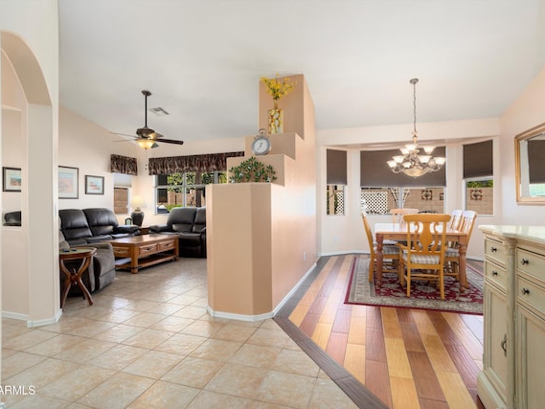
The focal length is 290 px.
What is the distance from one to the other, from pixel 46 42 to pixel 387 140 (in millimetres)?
5333

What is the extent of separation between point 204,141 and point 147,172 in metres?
1.88

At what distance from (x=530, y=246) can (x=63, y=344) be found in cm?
318

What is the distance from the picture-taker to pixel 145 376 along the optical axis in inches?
77.4

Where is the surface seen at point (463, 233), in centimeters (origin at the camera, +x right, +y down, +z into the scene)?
(237, 36, 365)

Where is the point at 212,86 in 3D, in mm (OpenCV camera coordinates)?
(-1007, -1965, 4904)

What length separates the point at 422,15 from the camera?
307 centimetres

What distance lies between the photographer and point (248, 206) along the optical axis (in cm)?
282

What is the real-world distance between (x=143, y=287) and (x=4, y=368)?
6.46ft

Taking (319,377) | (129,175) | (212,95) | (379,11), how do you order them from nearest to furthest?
(319,377) → (379,11) → (212,95) → (129,175)

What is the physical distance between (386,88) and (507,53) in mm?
1464

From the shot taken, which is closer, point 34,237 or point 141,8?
point 34,237

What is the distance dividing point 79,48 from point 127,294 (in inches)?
137

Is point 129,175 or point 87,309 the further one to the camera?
point 129,175

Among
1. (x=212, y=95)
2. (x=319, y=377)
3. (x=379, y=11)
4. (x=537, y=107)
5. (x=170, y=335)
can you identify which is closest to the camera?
(x=319, y=377)

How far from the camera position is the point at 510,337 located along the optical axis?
1362mm

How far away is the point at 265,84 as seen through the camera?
4301mm

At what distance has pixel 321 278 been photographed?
4.44 metres

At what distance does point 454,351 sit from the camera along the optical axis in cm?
226

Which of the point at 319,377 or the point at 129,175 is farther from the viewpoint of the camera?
the point at 129,175

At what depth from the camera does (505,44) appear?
3.50 metres

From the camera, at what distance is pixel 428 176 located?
243 inches

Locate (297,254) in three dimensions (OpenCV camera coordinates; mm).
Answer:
(336, 673, 3970)
